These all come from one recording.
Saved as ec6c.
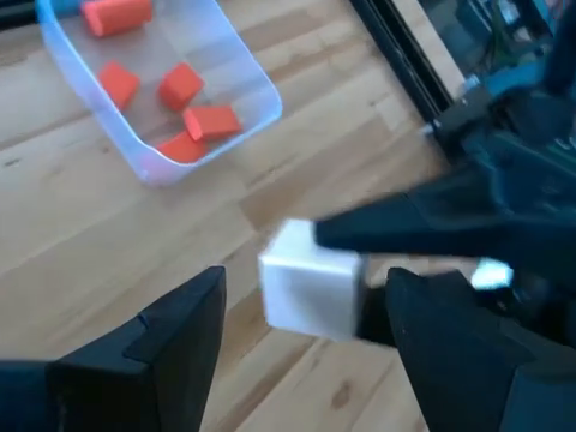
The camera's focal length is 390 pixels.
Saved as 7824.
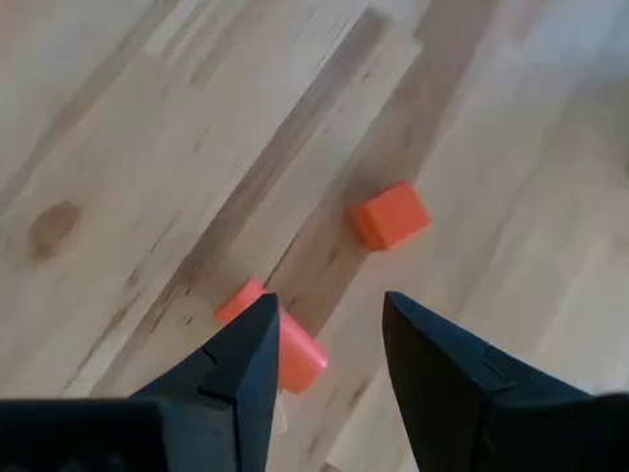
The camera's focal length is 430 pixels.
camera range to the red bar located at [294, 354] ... 22.6cm
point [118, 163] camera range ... 22.8cm
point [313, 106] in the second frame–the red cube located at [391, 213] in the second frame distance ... 8.2cm
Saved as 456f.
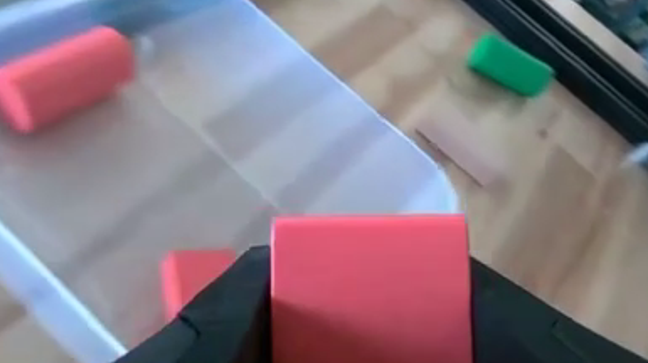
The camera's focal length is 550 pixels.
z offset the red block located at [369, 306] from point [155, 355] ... 2.4cm
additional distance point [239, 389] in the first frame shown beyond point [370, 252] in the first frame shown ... 22.4cm
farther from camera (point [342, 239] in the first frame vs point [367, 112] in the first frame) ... point [367, 112] in the first frame
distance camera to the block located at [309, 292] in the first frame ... 13.2cm
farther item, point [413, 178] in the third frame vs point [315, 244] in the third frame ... point [413, 178] in the third frame
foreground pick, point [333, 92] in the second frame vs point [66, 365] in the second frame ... point [66, 365] in the second frame
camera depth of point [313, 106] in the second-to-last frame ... 26.1cm
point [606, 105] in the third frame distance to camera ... 49.3cm
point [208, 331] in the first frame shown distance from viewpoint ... 8.5cm
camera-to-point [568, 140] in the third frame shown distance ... 45.1cm
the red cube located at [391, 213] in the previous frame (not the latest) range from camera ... 24.2cm
